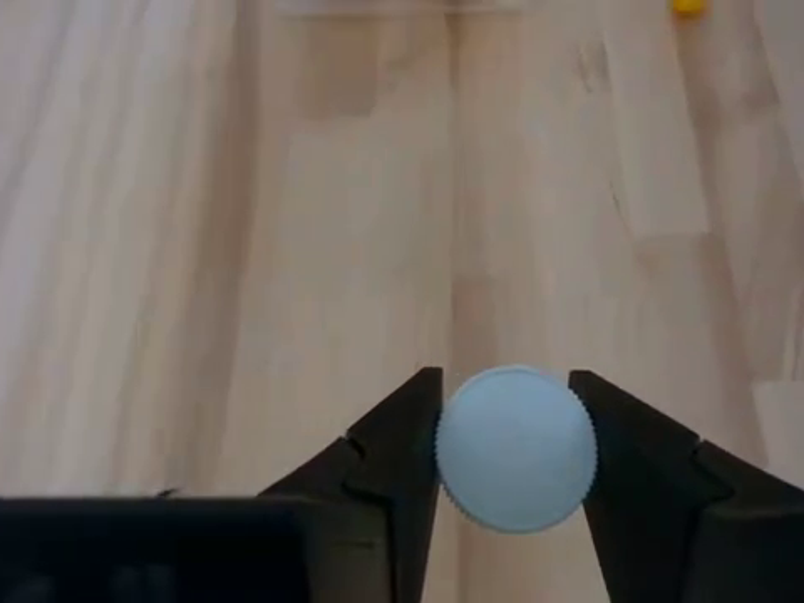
Is the white cap @ [516, 441]'s width bigger than 6.1 centimetres?
no
